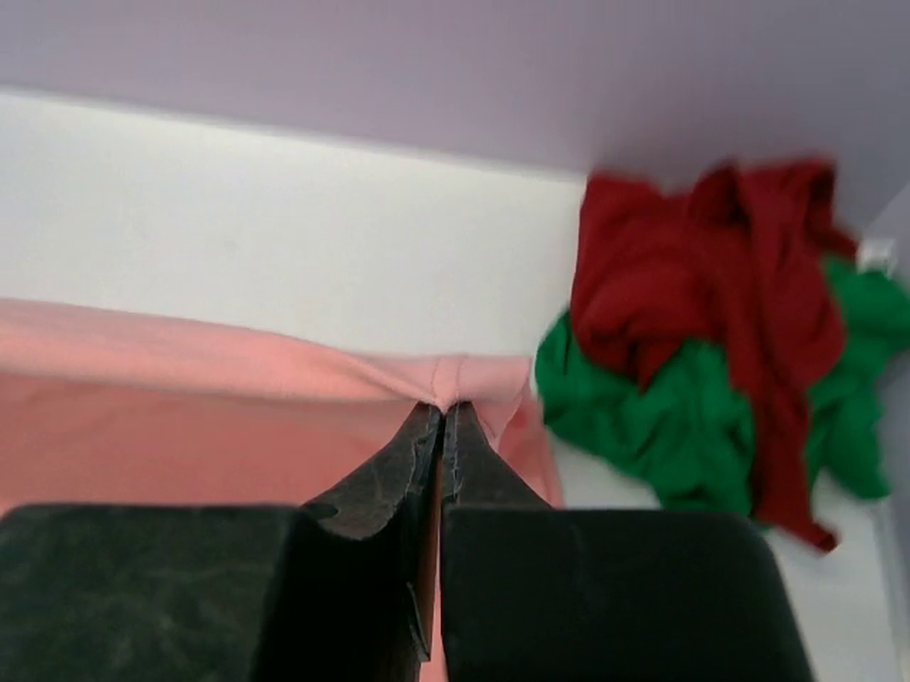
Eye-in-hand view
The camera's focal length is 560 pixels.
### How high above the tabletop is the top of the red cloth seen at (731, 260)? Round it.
11 cm

